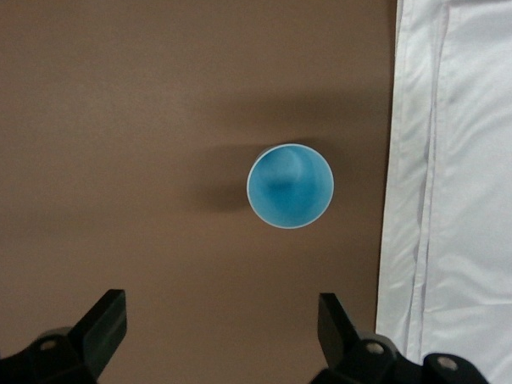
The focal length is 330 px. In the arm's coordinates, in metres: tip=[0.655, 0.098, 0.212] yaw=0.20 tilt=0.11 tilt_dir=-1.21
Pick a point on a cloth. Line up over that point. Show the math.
Cloth: pixel (445, 286)
Going straight down, the gripper lands at: (230, 202)
Error right in the image ≈ 0.260 m
Error up in the image ≈ -0.116 m
Image right, in the arm's axes = (cos(yaw), sin(yaw)) = (cos(0.20), sin(0.20)) = (0.980, 0.199)
Image up, in the arm's axes = (-sin(yaw), cos(yaw)) = (-0.199, 0.980)
Move = error right × image right + error up × image up = 0.260 × (0.980, 0.199) + (-0.116) × (-0.199, 0.980) = (0.278, -0.062) m
Target = tip + move = (0.655, 0.098) + (0.278, -0.062) = (0.933, 0.036) m
Length of the move = √(0.278² + (-0.062)²) = 0.285 m
Lined up before the move (within 0.02 m)? 0.285 ≥ 0.02, so no
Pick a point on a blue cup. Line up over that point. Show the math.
Blue cup: pixel (290, 185)
Going straight down, the gripper lands at: (230, 202)
Error right in the image ≈ 0.067 m
Error up in the image ≈ 0.018 m
Image right, in the arm's axes = (cos(yaw), sin(yaw)) = (cos(0.20), sin(0.20)) = (0.980, 0.199)
Image up, in the arm's axes = (-sin(yaw), cos(yaw)) = (-0.199, 0.980)
Move = error right × image right + error up × image up = 0.067 × (0.980, 0.199) + 0.018 × (-0.199, 0.980) = (0.062, 0.031) m
Target = tip + move = (0.655, 0.098) + (0.062, 0.031) = (0.717, 0.129) m
Length of the move = √(0.062² + 0.031²) = 0.069 m
Lined up before the move (within 0.02 m)? 0.069 ≥ 0.02, so no
